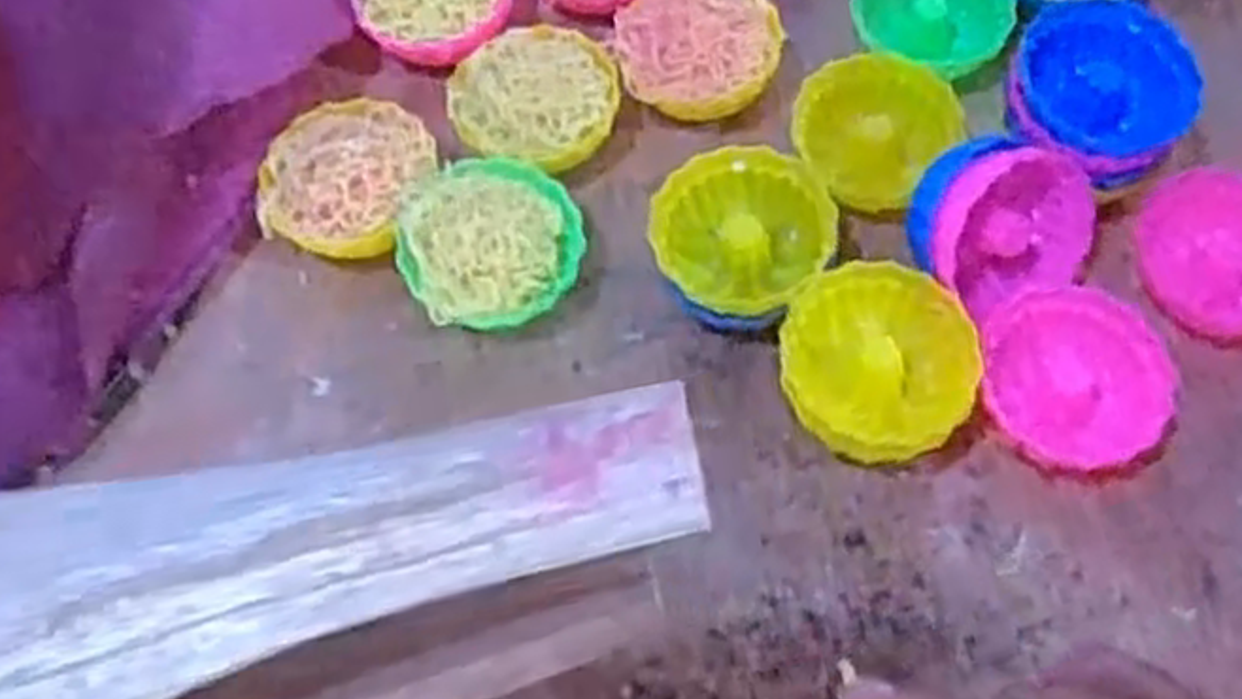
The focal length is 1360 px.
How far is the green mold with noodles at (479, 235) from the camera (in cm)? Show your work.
Opposite edges: (395, 244), (587, 244)
Physical size: about 6.7 cm
Size in the image = 587 - 395 = 192 px
Depth = focal length * physical size / size in the image = 1360 * 6.7 / 192 = 47.5 cm
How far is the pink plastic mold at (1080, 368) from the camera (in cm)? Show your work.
Opposite edges: (981, 383), (1179, 382)
Physical size: about 6.6 cm
Size in the image = sqrt((1179 - 981)^2 + (383 - 382)^2) = 198 px
Depth = focal length * physical size / size in the image = 1360 * 6.6 / 198 = 45.3 cm
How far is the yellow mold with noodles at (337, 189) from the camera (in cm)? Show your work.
Opposite edges: (259, 166), (439, 165)
Physical size: about 6.5 cm
Size in the image = sqrt((439 - 259)^2 + (166 - 165)^2) = 180 px
Depth = focal length * physical size / size in the image = 1360 * 6.5 / 180 = 49.1 cm
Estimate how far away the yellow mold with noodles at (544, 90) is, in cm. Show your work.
Opposite edges: (445, 99), (622, 99)
Physical size: about 6.6 cm
Size in the image = 622 - 445 = 177 px
Depth = focal length * physical size / size in the image = 1360 * 6.6 / 177 = 50.7 cm
